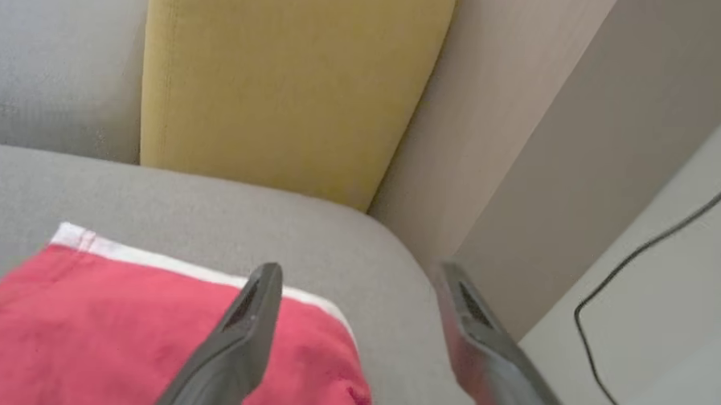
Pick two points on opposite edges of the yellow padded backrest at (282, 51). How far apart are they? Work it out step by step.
Actual size ≈ 30.9 cm
Edges: (145, 36), (433, 69)
Apparent size = √((433 - 145)² + (69 - 36)²) = 290 px
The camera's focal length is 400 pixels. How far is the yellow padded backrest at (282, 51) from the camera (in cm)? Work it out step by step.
Depth = focal length × actual size / apparent size = 400 × 30.9 / 290 = 42.6 cm
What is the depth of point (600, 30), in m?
0.32
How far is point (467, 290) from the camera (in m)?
0.09
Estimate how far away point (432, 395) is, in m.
0.29
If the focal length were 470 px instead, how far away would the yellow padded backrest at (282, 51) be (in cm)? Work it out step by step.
Depth = focal length × actual size / apparent size = 470 × 30.9 / 290 = 50.1 cm
